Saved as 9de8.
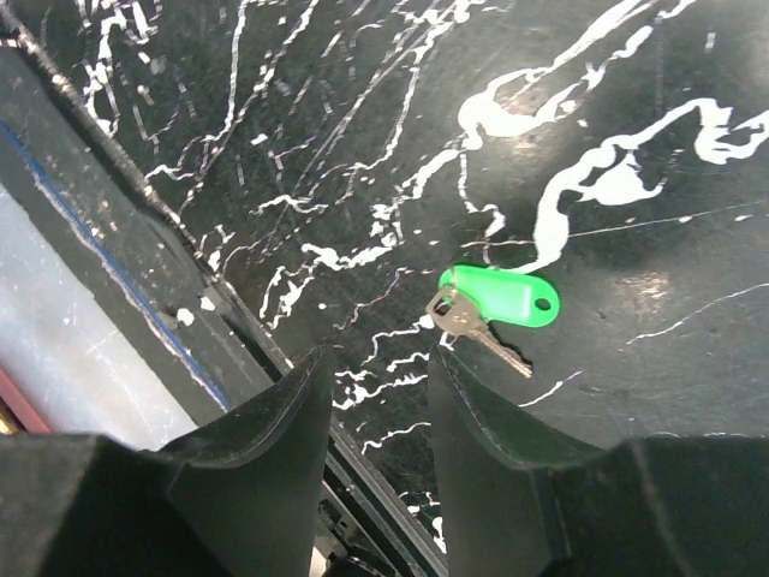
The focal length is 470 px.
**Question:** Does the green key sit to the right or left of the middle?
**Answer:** right

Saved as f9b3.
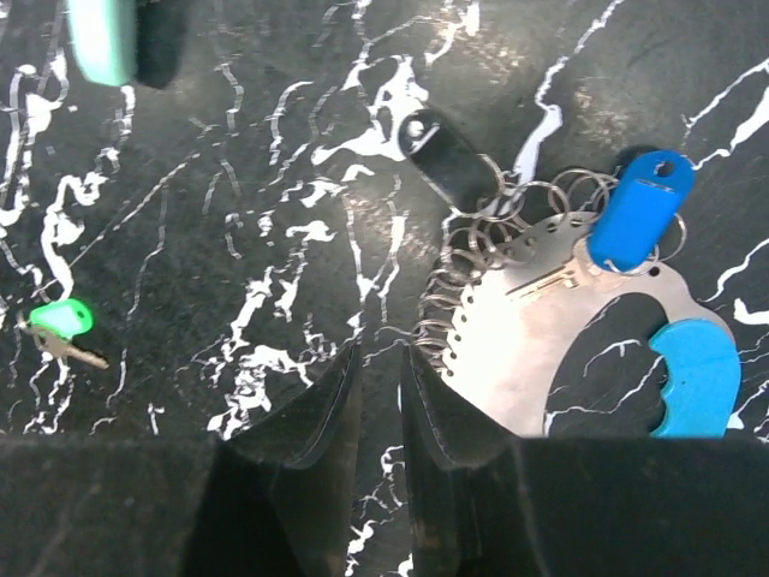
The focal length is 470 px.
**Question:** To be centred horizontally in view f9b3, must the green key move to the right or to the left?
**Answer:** right

